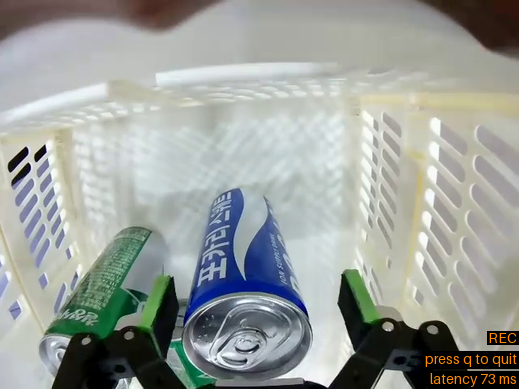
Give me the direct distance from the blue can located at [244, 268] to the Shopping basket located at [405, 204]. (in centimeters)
9.7 cm
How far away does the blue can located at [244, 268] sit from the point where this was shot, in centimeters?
11.4 cm
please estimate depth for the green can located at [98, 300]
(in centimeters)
13.4 cm
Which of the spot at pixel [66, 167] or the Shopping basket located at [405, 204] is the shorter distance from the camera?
The Shopping basket located at [405, 204]
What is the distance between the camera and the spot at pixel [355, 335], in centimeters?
10.5 cm
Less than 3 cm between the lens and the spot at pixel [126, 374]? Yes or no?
No
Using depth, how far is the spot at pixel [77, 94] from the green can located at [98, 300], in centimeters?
10.9 cm
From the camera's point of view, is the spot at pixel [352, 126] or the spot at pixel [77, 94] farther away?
The spot at pixel [352, 126]
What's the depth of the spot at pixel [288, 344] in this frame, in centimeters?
10.7 cm
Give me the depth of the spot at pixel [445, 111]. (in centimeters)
10.5 cm
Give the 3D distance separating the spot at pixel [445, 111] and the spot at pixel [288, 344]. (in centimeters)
11.8 cm
